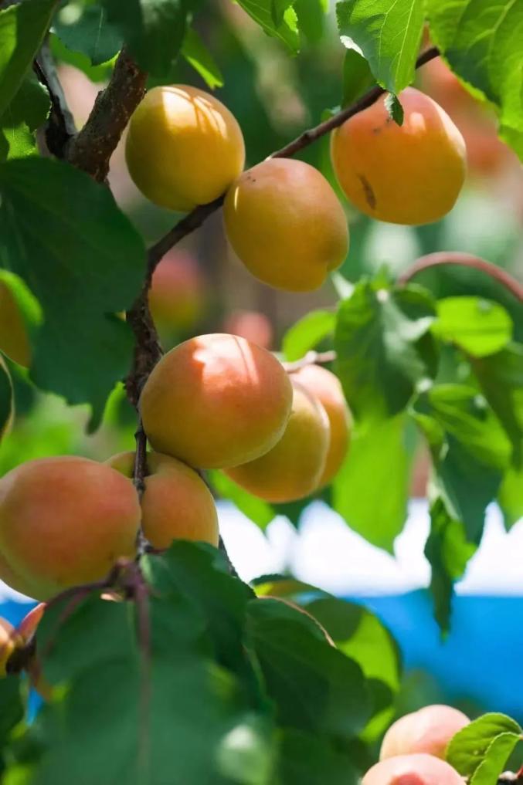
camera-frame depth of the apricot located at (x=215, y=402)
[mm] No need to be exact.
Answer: 516
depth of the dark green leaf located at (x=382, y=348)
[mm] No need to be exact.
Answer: 661
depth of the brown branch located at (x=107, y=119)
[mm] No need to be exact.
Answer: 523
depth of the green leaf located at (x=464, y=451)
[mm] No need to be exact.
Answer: 678
